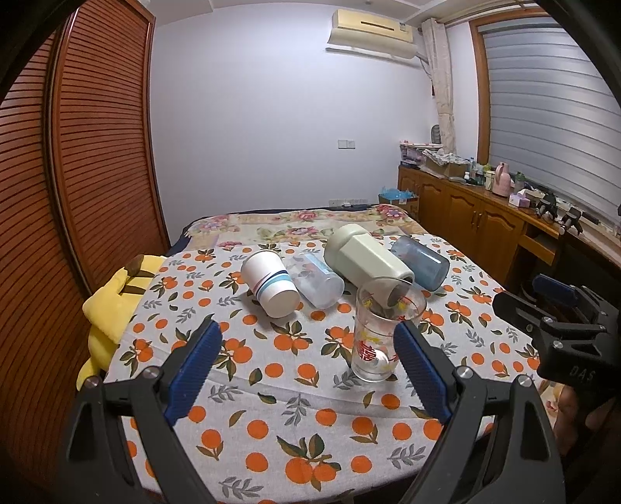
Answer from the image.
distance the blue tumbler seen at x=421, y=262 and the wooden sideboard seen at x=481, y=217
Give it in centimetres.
135.7 cm
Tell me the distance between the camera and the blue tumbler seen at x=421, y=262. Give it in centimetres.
36.4 cm
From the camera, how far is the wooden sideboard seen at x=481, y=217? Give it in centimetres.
127.2 cm
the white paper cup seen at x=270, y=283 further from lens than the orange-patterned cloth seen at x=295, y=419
yes
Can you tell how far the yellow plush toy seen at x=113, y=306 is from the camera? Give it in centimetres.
40.7 cm
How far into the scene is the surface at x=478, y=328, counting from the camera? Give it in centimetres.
28.4 cm
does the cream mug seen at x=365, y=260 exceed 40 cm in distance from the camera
no
